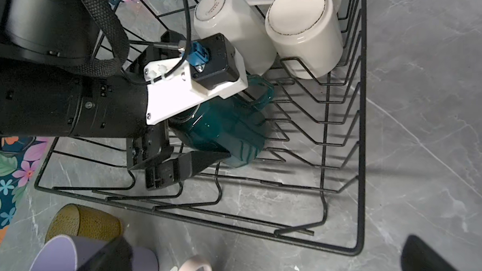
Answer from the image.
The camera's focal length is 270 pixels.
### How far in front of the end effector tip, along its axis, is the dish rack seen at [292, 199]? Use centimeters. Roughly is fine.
Approx. 19 cm.

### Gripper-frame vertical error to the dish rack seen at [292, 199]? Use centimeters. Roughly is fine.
It's 17 cm down.

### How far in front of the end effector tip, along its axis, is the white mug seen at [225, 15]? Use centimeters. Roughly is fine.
Approx. 27 cm.

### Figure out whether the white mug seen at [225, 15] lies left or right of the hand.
That's left.

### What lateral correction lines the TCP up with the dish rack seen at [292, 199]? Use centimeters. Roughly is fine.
That's 4 cm right.

